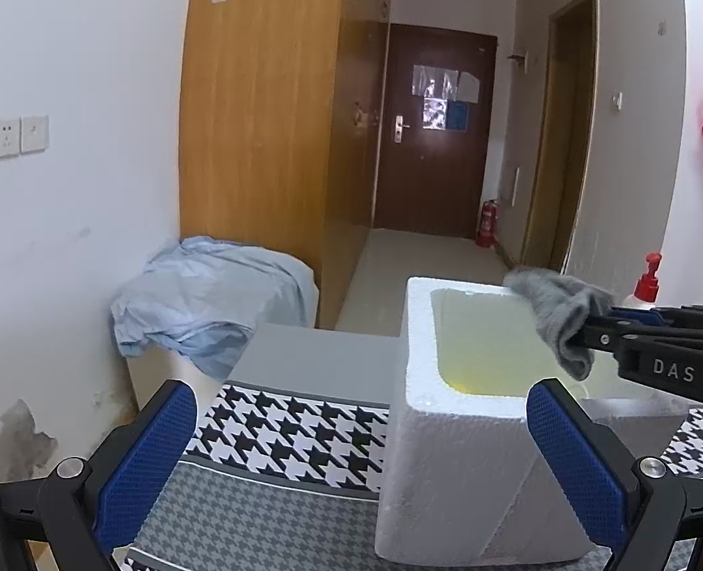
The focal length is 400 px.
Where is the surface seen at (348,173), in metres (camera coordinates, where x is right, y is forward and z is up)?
(-0.015, 1.907, 0.546)

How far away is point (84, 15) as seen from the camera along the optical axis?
2.278 feet

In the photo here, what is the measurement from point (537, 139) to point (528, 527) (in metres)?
2.932

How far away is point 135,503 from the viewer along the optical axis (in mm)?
72

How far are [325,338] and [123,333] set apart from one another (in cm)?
81.1

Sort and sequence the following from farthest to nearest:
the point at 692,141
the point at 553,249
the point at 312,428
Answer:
the point at 553,249
the point at 692,141
the point at 312,428

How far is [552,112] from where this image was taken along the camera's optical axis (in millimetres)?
2347

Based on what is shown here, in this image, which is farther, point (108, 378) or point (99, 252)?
point (108, 378)

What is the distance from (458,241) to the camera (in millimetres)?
3774

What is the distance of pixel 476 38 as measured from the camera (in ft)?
10.323

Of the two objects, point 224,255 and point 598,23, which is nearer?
point 224,255

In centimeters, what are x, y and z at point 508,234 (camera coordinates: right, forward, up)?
(134.4, 322.6, 42.5)

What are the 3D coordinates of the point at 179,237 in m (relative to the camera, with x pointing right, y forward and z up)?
(-0.690, 1.493, 0.186)

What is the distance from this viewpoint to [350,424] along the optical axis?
39.5 cm

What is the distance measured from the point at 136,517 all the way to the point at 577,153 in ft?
8.431

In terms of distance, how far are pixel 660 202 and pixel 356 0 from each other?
1.480 m

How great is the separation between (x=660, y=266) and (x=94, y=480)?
165.7cm

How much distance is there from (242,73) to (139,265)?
760 millimetres

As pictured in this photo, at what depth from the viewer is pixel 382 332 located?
209.8 cm

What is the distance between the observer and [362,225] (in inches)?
114.03

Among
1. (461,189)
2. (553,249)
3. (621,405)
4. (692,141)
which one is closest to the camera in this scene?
(621,405)

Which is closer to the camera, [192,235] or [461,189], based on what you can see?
[192,235]

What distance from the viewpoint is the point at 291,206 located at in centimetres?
140.9
